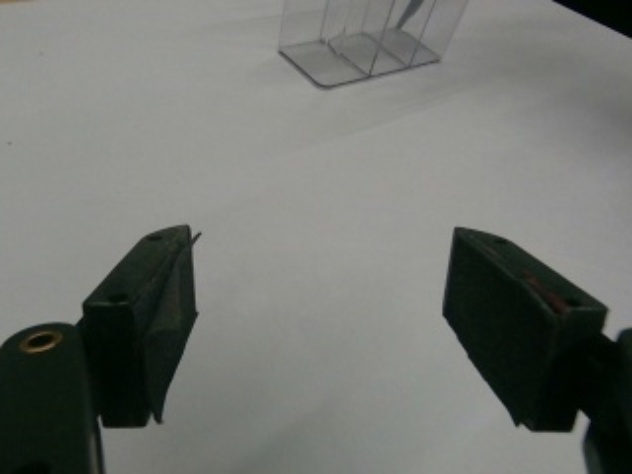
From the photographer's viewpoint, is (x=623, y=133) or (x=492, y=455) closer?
(x=492, y=455)

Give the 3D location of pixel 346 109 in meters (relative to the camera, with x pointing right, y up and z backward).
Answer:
(0.020, 0.085, -0.288)

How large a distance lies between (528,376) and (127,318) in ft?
0.220

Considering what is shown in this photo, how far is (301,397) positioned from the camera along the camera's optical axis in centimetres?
15.7

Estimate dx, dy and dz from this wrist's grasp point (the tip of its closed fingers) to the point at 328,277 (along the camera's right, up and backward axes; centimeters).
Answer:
(0.6, -1.1, -8.2)

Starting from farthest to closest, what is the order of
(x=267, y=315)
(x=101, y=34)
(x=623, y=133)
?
(x=623, y=133) → (x=101, y=34) → (x=267, y=315)

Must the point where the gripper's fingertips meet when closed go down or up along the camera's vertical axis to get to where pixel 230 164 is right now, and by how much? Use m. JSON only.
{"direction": "up", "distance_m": 0.047}

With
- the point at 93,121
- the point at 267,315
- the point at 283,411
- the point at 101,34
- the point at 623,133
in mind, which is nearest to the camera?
the point at 283,411

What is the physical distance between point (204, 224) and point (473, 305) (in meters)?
0.139

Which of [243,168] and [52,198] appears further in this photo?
[243,168]

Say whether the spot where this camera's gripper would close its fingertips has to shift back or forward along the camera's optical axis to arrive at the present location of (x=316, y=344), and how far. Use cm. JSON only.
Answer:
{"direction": "forward", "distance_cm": 5.8}

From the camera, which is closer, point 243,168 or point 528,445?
point 528,445

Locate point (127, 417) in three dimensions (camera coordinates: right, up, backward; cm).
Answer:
(-3.2, -3.1, -7.1)

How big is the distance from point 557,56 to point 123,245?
0.424 meters

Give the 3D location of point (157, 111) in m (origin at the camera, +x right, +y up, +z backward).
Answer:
(-0.094, 0.074, -0.246)

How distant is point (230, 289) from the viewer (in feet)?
0.589

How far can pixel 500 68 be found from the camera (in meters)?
0.376

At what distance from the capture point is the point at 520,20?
458 millimetres

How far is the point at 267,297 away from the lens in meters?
0.182

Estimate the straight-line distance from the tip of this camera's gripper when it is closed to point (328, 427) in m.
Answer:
0.071

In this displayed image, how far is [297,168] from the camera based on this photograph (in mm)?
239

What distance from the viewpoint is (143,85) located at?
0.852ft

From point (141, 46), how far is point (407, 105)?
7.51 inches

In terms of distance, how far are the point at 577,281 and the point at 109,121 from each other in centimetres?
26.4

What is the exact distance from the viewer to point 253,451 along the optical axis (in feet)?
0.464

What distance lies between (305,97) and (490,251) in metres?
0.226

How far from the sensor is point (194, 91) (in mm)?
267
